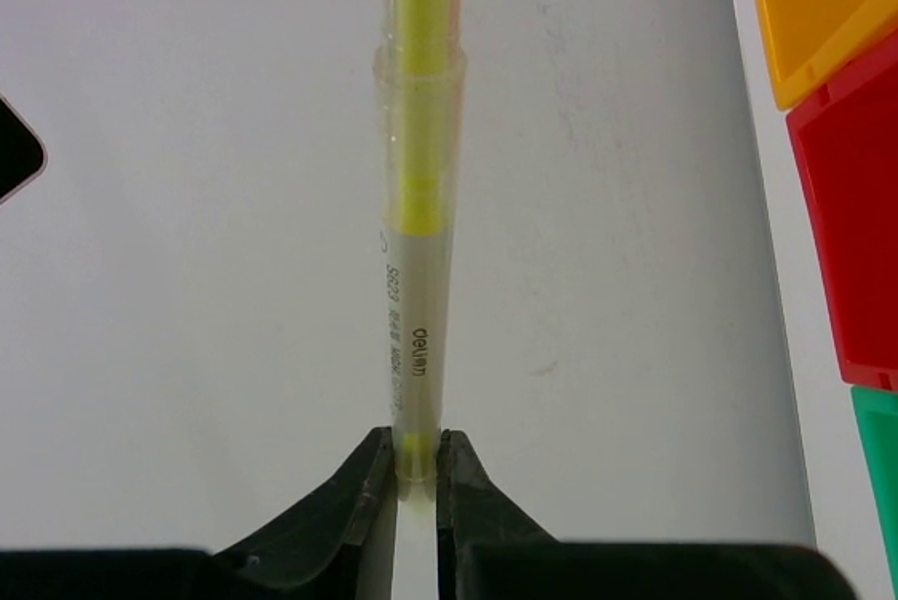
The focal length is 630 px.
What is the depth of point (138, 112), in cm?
54.5
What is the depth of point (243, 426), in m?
0.62
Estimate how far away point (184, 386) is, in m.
0.61
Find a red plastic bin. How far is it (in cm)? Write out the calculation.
Position in the image: (870, 133)
Opposite edges: (868, 53), (868, 384)
Size in pixels = 384 − 53 = 331 px
Real size ≈ 12.2 cm
Distance from the camera = focal length × real size / size in pixels = 630 × 12.2 / 331 = 23.2 cm
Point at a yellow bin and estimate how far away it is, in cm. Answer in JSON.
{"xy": [815, 21], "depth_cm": 25.1}
